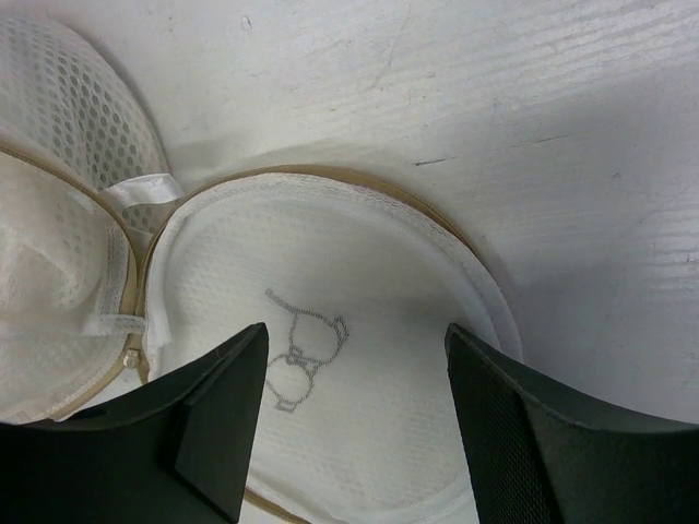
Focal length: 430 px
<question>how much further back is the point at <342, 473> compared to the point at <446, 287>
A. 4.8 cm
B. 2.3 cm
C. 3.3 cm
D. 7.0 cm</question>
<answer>A</answer>
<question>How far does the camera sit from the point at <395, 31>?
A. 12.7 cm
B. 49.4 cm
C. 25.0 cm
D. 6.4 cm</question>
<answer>A</answer>
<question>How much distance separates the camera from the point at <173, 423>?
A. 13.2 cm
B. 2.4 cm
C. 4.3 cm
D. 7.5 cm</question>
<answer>D</answer>
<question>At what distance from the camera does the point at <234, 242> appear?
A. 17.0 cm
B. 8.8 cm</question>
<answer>A</answer>
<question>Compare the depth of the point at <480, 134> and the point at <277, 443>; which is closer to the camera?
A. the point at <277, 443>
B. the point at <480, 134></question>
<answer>B</answer>
